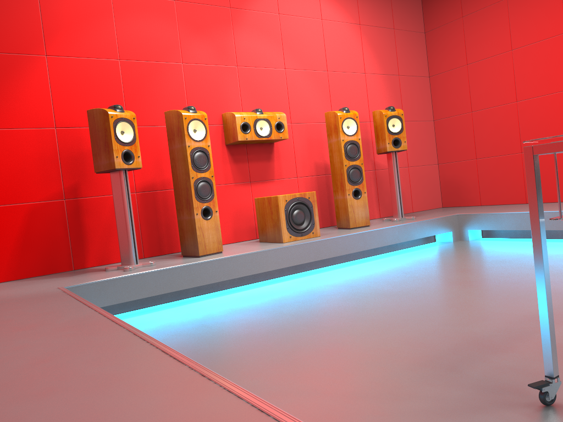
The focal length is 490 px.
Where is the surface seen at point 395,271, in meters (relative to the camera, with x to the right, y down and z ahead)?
(0.79, 0.42, 3.38)

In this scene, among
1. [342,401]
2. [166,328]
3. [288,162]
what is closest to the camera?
[342,401]

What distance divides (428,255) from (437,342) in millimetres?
2120

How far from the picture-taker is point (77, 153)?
11.3 ft

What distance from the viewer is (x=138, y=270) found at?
301 centimetres

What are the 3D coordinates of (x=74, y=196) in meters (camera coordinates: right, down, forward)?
(-1.46, -0.10, 3.43)

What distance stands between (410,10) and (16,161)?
4306mm

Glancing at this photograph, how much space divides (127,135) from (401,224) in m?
2.30

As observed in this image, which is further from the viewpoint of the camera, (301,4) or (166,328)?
(301,4)

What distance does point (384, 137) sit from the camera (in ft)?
14.6

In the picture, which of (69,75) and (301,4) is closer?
(69,75)

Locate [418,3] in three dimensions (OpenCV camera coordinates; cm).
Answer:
(155, -235, 550)

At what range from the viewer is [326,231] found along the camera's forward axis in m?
4.28

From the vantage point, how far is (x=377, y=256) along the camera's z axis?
411 cm

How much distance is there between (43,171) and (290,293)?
6.16 ft

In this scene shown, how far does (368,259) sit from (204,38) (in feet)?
7.48

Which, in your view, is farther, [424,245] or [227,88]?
[424,245]

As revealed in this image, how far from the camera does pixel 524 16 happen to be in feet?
15.1

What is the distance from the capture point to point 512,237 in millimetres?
4307

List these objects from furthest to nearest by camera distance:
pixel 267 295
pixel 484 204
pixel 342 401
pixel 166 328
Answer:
pixel 484 204 → pixel 267 295 → pixel 166 328 → pixel 342 401

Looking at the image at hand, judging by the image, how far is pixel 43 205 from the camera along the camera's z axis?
3323 millimetres

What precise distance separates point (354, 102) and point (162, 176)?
2168 millimetres

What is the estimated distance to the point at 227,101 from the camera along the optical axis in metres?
4.13
